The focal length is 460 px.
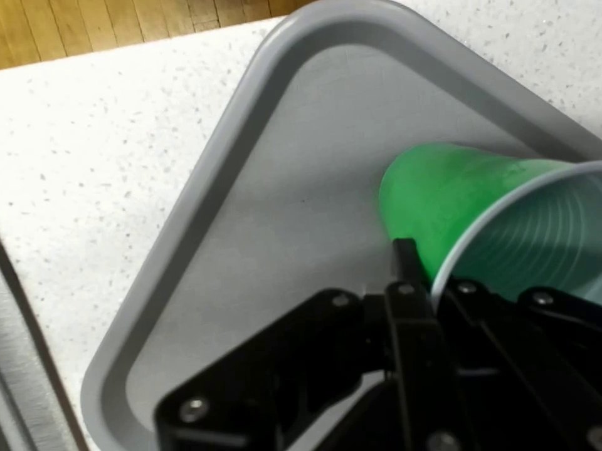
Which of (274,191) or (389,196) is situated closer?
(389,196)

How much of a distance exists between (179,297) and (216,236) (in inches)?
1.71

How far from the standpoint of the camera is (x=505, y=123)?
233mm

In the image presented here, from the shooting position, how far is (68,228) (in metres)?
0.260

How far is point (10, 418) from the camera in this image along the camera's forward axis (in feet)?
0.973

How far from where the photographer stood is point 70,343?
11.07 inches

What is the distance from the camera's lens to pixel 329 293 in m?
0.126

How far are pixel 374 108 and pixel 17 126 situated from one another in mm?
184

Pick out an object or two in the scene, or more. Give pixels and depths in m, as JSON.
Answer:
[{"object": "green cup", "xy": [438, 194], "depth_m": 0.160}]

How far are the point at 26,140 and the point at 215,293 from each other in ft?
0.416

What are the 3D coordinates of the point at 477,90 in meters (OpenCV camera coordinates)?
(0.088, -0.067, 0.222)

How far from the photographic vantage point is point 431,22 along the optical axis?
0.211 m

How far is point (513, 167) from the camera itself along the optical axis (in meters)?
0.142

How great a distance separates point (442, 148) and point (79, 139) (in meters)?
0.186

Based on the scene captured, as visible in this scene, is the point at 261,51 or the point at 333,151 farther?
the point at 333,151

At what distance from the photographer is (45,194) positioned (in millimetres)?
255

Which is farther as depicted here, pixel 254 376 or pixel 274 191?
pixel 274 191

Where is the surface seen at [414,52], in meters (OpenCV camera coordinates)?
(0.055, -0.085, 0.219)
